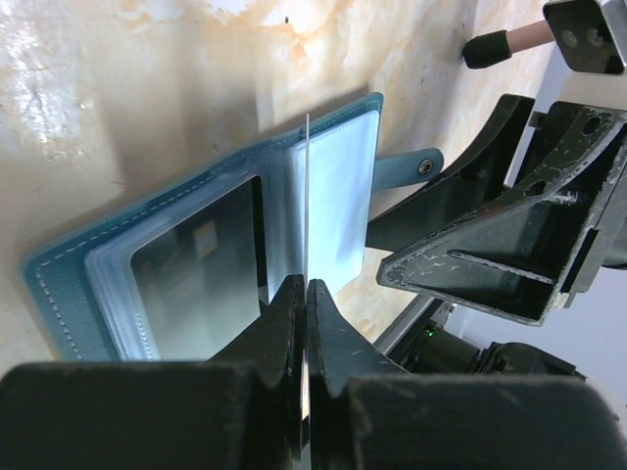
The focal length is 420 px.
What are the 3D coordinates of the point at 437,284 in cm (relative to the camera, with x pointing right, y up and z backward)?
(5.9, -2.4, -20.4)

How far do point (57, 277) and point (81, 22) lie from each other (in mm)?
60

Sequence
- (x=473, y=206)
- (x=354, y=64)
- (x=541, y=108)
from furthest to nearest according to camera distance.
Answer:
(x=541, y=108)
(x=473, y=206)
(x=354, y=64)

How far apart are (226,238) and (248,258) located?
0.049 feet

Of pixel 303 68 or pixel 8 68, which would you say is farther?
pixel 303 68

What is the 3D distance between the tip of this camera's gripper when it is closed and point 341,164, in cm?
5.5

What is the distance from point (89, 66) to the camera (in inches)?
3.74

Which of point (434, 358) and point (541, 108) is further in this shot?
point (541, 108)

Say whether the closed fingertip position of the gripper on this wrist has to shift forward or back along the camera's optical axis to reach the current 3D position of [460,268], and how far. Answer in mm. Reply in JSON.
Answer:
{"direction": "forward", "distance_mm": 52}

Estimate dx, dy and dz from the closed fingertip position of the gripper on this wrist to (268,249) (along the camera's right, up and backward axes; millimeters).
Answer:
(-14, 14, -13)

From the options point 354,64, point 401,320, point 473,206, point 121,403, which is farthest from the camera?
point 401,320

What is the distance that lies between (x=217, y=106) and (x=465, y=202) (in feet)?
0.540

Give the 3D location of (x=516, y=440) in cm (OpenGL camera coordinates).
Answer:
(1.4, -1.5, -3.0)

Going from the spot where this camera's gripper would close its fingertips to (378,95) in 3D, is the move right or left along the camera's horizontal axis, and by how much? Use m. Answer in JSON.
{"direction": "right", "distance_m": 0.032}

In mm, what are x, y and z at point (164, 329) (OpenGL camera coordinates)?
(-47, -30, -133)

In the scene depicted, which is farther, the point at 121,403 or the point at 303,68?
the point at 303,68

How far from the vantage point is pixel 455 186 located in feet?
0.780

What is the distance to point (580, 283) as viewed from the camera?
206 millimetres

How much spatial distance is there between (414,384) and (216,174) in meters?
0.114

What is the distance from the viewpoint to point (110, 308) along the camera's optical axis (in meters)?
0.114

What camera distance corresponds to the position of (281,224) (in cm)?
15.9

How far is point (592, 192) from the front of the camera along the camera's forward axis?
0.603 ft

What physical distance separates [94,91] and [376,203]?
181mm

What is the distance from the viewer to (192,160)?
13.0 centimetres

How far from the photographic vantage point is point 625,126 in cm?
17.5

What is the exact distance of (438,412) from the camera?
0.031 meters

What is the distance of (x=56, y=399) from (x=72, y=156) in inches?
3.31
